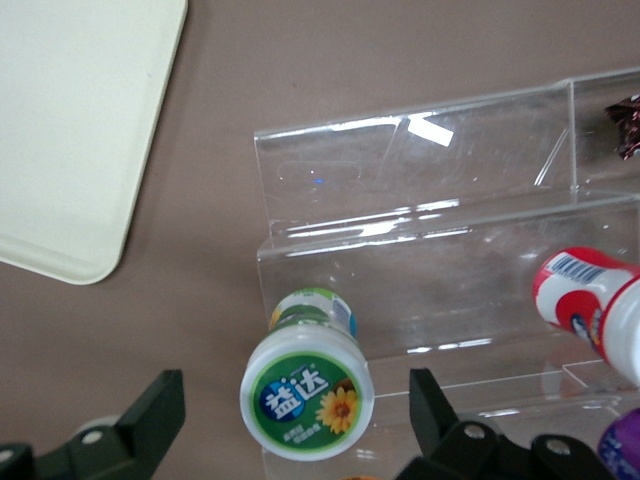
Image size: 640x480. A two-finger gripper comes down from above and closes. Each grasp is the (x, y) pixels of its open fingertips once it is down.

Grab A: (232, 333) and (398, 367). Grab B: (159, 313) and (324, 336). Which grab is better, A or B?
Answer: A

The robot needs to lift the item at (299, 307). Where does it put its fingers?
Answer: [[229, 358], [392, 376]]

